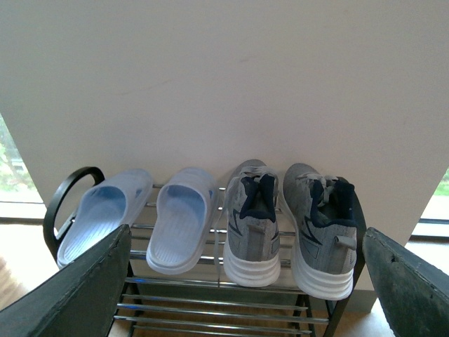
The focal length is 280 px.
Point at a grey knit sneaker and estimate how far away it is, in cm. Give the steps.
Pixel: (318, 200)
Edges: (296, 232), (356, 232)
Size in the image = 356 - 296 = 60 px
True size ~ 8.1 cm
Depth = focal length * true size / size in the image = 280 * 8.1 / 60 = 37.8 cm
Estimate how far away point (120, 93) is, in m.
0.522
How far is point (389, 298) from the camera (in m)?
0.084
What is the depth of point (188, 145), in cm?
56.0
